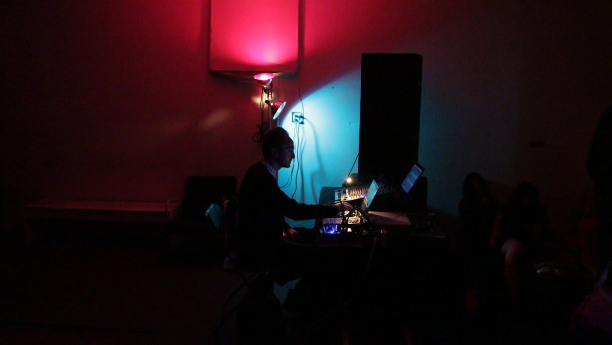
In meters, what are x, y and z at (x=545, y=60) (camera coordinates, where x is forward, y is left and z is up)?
(3.55, -2.18, 1.02)

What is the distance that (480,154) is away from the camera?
3730 millimetres

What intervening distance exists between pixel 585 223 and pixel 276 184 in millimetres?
2398

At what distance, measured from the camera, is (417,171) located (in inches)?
93.5

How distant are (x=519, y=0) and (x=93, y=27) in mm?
4335

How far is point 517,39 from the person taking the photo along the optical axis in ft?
11.8

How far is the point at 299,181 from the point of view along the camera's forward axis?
165 inches

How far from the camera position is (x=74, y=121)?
4395mm

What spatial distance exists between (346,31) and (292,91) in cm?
81

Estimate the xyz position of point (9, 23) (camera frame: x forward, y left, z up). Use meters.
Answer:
(4.36, 3.32, 1.66)

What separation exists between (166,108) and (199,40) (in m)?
0.81

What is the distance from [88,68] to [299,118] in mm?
2430

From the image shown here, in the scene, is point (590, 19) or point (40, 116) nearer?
point (590, 19)

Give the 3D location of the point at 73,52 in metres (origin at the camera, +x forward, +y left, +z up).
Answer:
(4.32, 2.58, 1.33)

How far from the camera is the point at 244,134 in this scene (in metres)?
4.22

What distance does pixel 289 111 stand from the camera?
162 inches

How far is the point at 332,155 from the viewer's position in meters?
4.06

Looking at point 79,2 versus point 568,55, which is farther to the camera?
point 79,2

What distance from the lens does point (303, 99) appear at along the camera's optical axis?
13.3ft

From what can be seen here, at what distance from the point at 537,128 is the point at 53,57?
16.7 feet

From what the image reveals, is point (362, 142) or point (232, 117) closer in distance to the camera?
point (362, 142)
